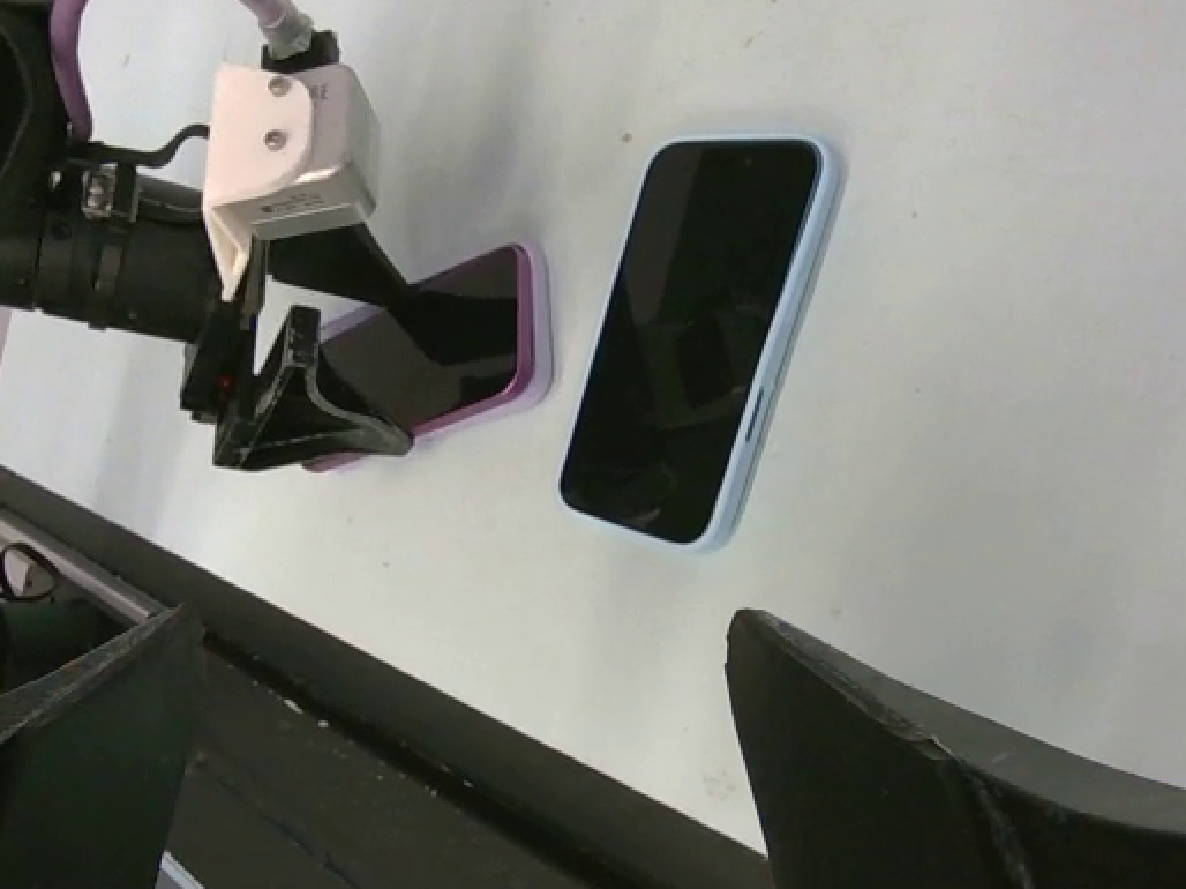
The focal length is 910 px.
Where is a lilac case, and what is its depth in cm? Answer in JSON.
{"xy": [536, 340], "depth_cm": 38.2}
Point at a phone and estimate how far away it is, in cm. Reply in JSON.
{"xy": [730, 225], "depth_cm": 31.9}
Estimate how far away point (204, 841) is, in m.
0.496
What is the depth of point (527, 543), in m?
0.376
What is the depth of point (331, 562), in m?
0.456
